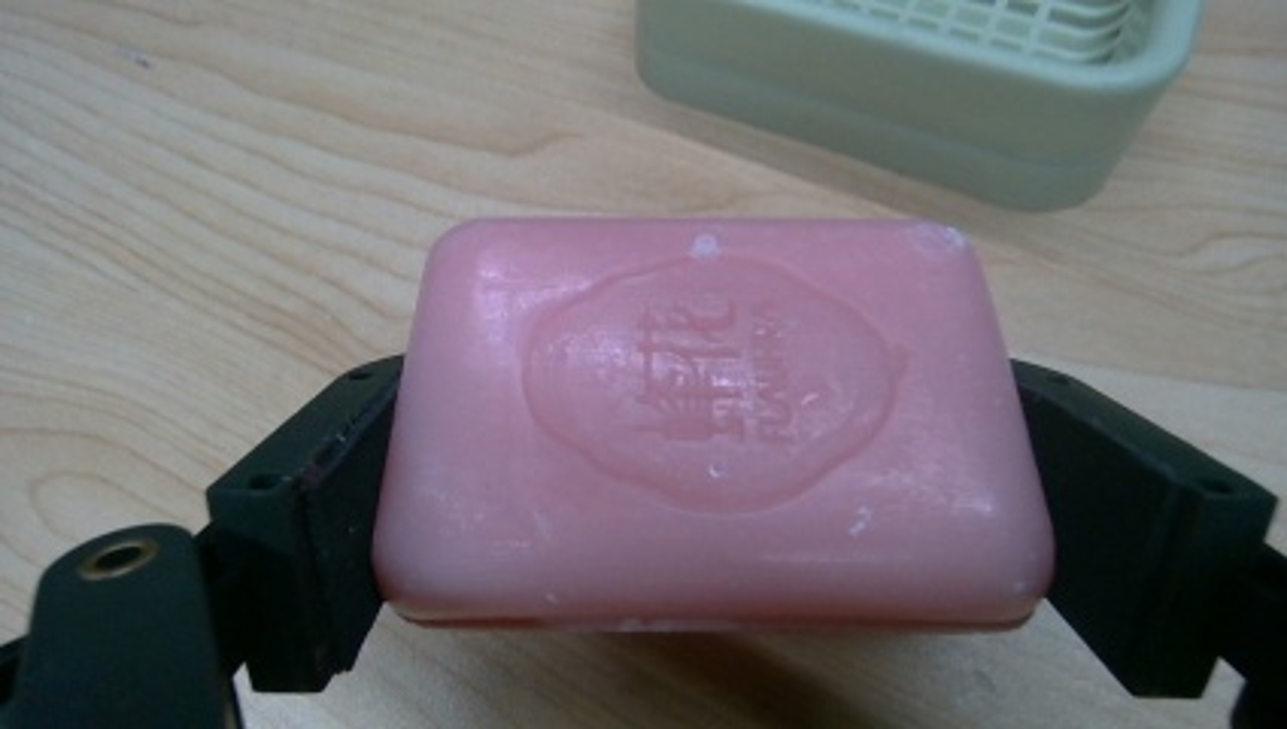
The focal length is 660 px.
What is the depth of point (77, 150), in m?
0.181
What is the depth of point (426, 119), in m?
0.178
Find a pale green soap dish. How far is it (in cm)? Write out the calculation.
Location: (991, 95)
Endpoints: (693, 104), (1151, 104)
Span in pixels = 1151 - 693 = 458 px
True span ≈ 9.8 cm
Distance = focal length * true span / span in pixels = 660 * 9.8 / 458 = 14.1 cm
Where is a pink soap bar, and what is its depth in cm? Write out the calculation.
Location: (708, 448)
Endpoints: (396, 423), (1021, 423)
Span in pixels = 1021 - 396 = 625 px
True span ≈ 7.2 cm
Distance = focal length * true span / span in pixels = 660 * 7.2 / 625 = 7.6 cm
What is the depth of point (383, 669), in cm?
11.3
